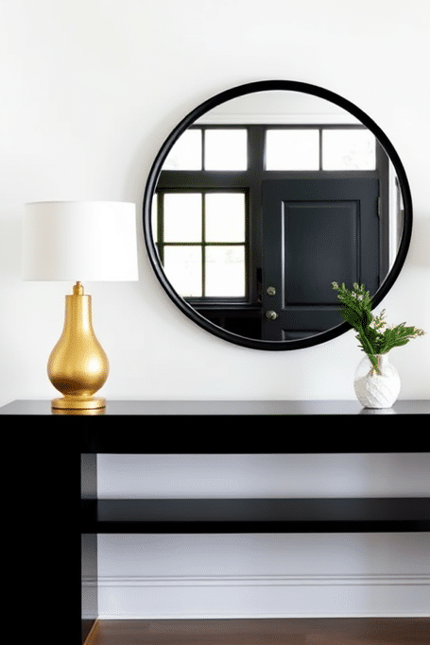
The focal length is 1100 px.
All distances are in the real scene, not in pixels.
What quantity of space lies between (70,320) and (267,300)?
28.2 inches

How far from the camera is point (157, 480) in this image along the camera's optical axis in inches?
158

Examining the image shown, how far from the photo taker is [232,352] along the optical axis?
13.1 ft

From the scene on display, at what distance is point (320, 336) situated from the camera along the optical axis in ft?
12.9

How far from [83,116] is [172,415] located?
3.87ft

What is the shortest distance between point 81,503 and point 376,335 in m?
1.11

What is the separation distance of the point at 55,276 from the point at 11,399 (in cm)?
69

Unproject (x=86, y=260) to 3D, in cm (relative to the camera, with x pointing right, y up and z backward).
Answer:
(-41, 20, -354)

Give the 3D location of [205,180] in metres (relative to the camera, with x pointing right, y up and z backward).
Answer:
(-0.03, 0.51, -3.96)

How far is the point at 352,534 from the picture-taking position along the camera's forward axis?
12.9 feet

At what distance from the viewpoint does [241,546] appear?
3988 mm

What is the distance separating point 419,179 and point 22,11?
1554 millimetres

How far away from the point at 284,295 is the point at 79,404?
840mm

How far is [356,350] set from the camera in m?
3.99

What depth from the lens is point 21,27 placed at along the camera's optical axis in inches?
157

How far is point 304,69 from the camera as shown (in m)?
3.95

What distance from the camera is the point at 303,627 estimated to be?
12.6ft

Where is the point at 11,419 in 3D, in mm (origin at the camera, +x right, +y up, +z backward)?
(-641, -307, -3562)
